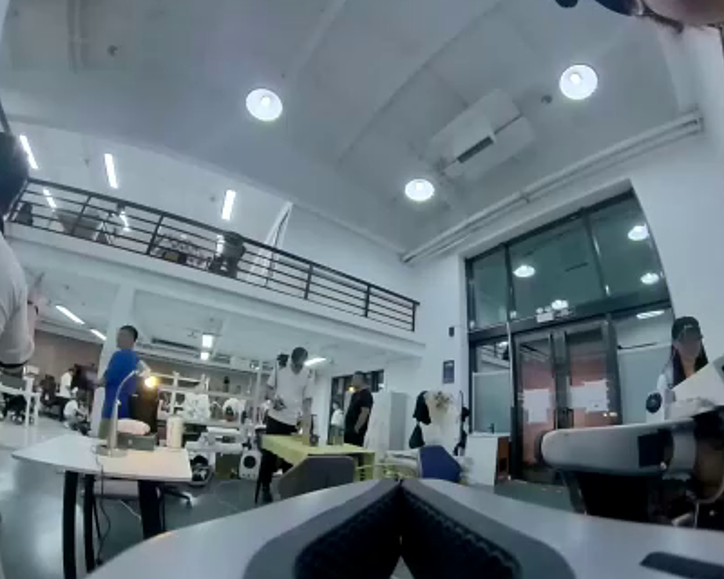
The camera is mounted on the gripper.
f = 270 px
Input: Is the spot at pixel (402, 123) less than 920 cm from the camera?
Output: yes
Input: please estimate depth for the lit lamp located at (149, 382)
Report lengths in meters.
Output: Roughly 1.085 m.
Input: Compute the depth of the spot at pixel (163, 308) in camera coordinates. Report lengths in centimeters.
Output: Maybe 406.3 cm.
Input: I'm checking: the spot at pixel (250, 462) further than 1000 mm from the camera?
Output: yes
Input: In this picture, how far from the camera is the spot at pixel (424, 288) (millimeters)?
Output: Approximately 6230 mm.
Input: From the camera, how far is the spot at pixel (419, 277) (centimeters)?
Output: Around 649.6 cm.
